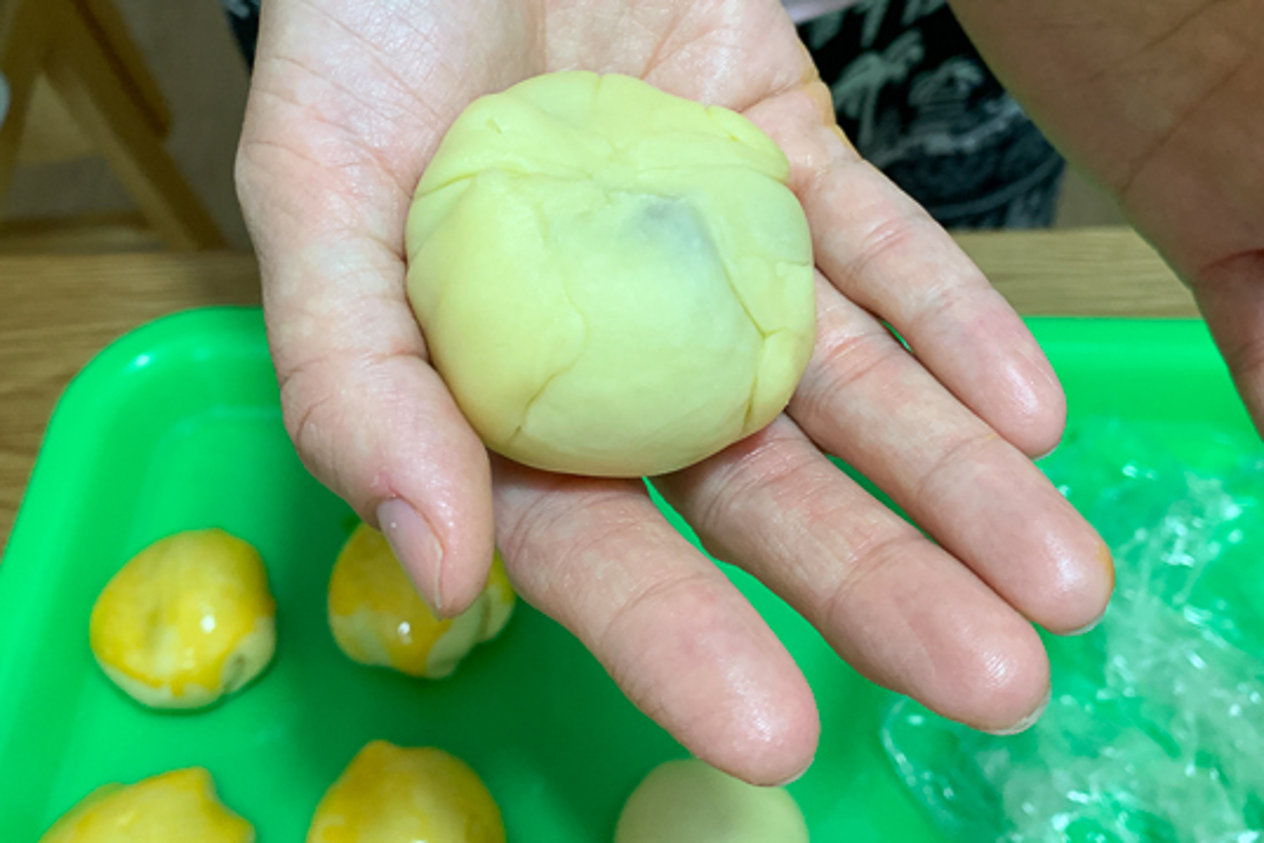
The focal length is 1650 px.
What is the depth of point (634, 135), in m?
0.38
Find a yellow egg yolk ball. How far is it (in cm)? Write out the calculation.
Position in the image: (187, 620)
Endpoints: (109, 676), (262, 563)
Span in the image = √((262 - 109)² + (676 - 563)²) = 190 px
True span ≈ 5.0 cm
Distance = focal length × true span / span in the image = 1650 × 5.0 / 190 = 43.4 cm
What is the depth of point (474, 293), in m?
0.34
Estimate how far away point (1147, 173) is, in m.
0.42
